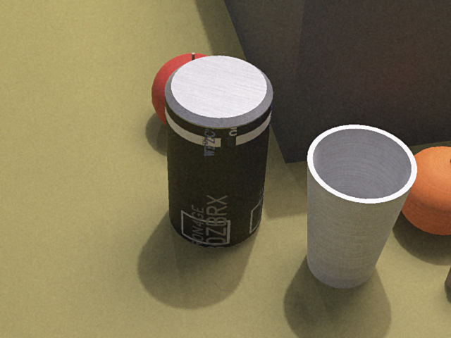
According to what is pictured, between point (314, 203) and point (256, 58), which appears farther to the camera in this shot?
point (256, 58)

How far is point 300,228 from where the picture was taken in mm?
559

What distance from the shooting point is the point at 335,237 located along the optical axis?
481 millimetres

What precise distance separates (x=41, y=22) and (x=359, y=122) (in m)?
0.315

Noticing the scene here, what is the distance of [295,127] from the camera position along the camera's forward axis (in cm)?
57.7

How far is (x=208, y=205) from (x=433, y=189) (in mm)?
150

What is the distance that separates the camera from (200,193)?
0.501 m

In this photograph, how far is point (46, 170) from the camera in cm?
59.1

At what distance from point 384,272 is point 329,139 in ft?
0.357

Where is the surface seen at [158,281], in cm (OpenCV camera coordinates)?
(-4.4, 7.5, 52.4)

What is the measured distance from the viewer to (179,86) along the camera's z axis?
0.475 metres

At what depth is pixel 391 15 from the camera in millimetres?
521

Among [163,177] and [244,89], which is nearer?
[244,89]

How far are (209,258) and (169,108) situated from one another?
0.399 ft

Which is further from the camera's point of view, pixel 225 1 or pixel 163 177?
pixel 225 1

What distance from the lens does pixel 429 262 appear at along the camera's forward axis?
0.541 metres

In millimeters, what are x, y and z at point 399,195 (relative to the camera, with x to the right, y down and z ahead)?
(100, 15, 452)
